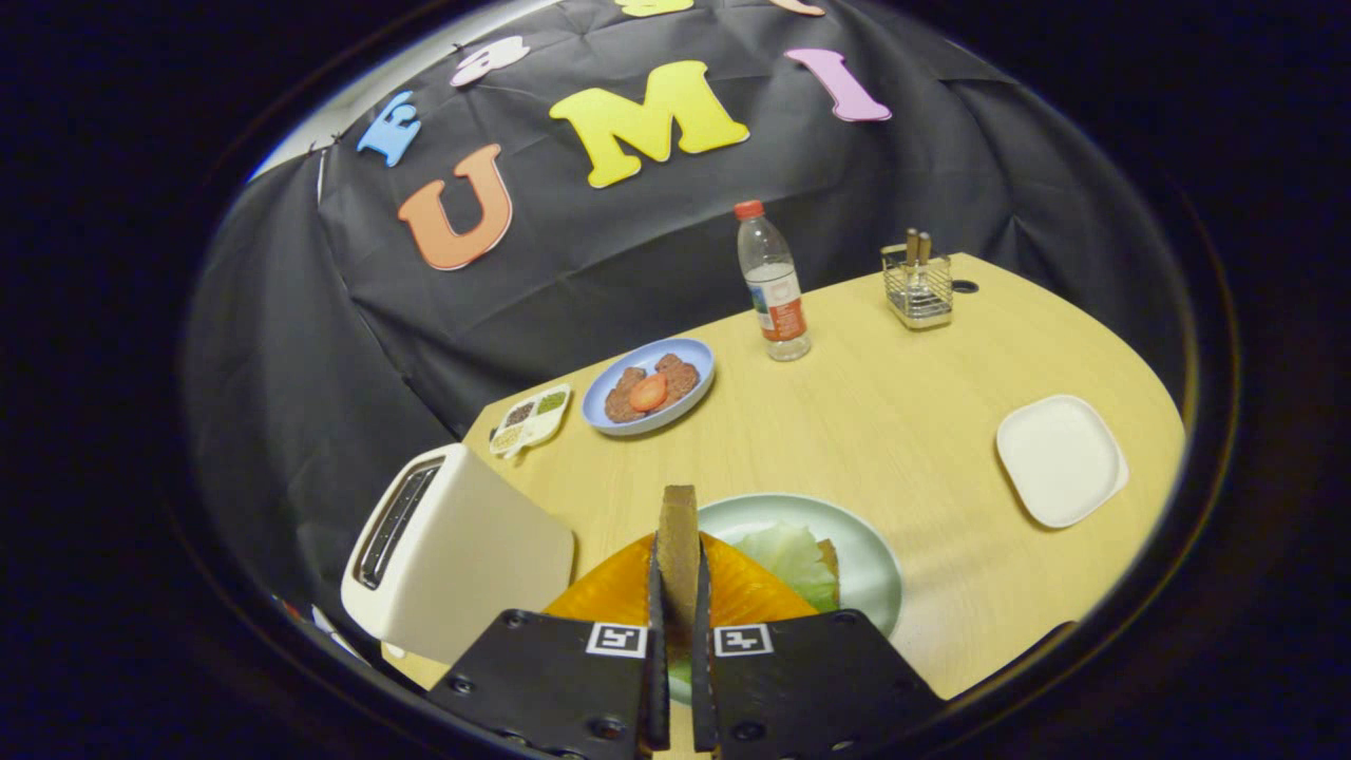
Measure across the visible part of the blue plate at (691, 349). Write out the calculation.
Physical size ≈ 21.4 cm
Opposite edges: (585, 419), (713, 356)
Size in the image = √((713 - 585)² + (419 - 356)²) = 143 px
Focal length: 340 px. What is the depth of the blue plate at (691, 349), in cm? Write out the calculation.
Depth = focal length · physical size / size in the image = 340 · 21.4 / 143 = 50.9 cm
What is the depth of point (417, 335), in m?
0.70
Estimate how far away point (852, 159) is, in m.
0.52
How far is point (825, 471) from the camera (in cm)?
27.8
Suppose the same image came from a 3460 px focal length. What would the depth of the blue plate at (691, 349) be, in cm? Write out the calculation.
Depth = focal length · physical size / size in the image = 3460 · 21.4 / 143 = 517.8 cm
